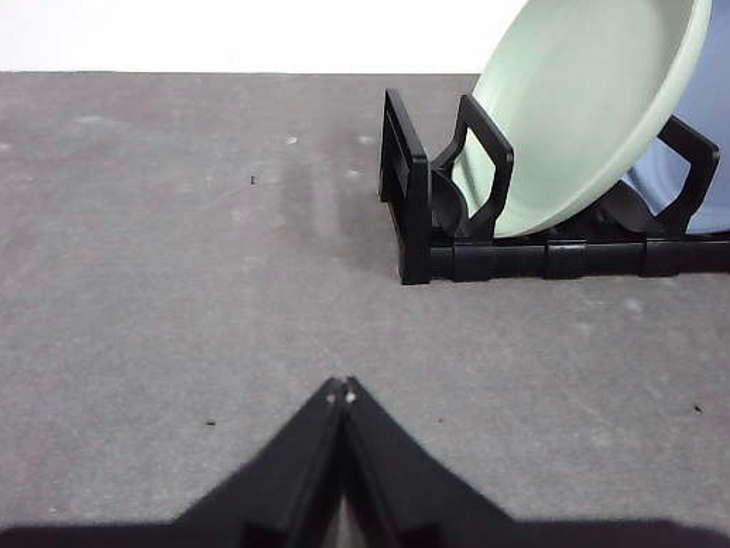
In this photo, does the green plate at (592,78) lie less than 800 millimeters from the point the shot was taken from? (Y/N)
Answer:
Y
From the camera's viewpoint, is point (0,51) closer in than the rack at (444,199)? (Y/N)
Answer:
N
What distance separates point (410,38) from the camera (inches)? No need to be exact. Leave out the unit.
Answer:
28
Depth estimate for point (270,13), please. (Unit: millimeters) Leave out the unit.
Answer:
675
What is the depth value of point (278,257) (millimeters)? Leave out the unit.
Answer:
386
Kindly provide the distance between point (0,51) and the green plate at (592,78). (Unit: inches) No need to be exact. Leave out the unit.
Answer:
24
